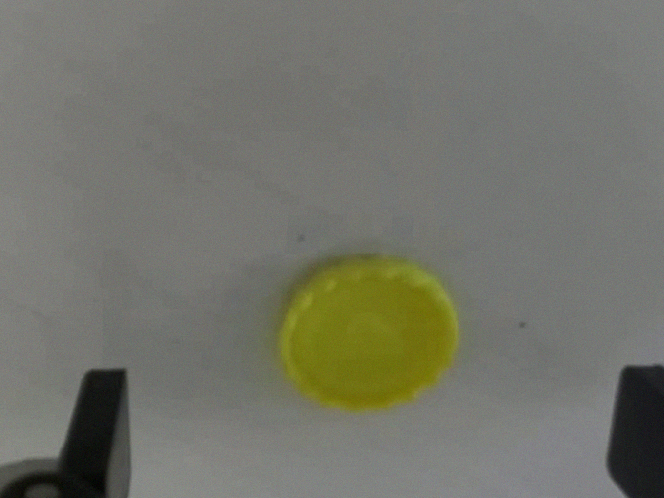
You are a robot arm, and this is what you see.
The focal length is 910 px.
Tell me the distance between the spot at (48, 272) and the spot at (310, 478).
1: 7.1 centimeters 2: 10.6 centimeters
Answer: 1: 7.1 centimeters
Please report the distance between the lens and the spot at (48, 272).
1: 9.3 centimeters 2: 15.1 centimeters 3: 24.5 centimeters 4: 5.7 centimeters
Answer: 2: 15.1 centimeters
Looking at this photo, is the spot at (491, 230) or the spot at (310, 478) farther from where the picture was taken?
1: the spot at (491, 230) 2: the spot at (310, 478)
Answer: 2: the spot at (310, 478)
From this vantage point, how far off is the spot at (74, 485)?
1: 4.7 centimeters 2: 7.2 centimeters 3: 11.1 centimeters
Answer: 3: 11.1 centimeters
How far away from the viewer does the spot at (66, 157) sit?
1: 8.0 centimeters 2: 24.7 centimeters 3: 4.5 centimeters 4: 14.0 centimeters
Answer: 4: 14.0 centimeters
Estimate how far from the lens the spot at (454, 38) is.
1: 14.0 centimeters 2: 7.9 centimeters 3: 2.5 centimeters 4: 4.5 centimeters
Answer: 1: 14.0 centimeters
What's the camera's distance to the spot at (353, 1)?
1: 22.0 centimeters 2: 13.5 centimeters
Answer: 2: 13.5 centimeters
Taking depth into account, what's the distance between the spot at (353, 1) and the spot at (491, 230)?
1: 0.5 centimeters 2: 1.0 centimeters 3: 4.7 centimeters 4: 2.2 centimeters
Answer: 3: 4.7 centimeters
